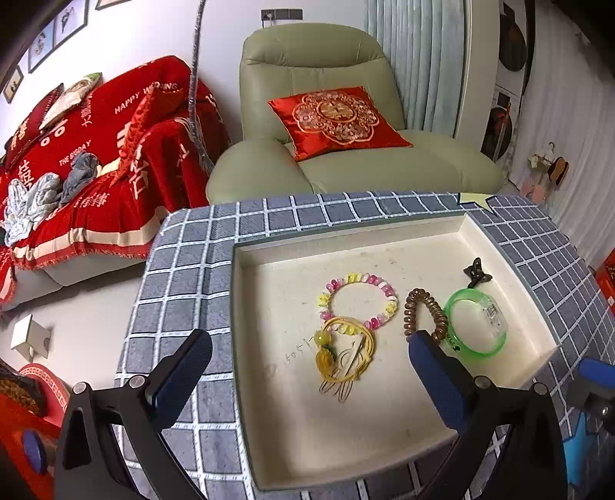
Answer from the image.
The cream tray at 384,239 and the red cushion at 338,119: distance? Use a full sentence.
A straight line from the cream tray at 384,239 to the red cushion at 338,119 would be 63.6 cm long.
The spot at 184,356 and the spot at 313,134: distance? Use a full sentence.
A straight line from the spot at 184,356 to the spot at 313,134 would be 75.6 cm long.
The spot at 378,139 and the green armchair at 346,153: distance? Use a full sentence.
A straight line from the spot at 378,139 to the green armchair at 346,153 would be 14.9 cm long.
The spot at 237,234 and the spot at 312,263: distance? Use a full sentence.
A straight line from the spot at 237,234 to the spot at 312,263 would be 11.1 cm long.
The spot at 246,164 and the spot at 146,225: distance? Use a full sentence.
A straight line from the spot at 246,164 to the spot at 146,225 would be 38.3 cm long.
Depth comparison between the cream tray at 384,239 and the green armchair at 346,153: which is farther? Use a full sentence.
In this photo, of the cream tray at 384,239 and the green armchair at 346,153, the more distant one is the green armchair.
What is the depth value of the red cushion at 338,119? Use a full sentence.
The red cushion at 338,119 is at a depth of 69.7 cm.
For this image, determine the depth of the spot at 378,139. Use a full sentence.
From where the picture was taken, the spot at 378,139 is about 70.2 cm away.
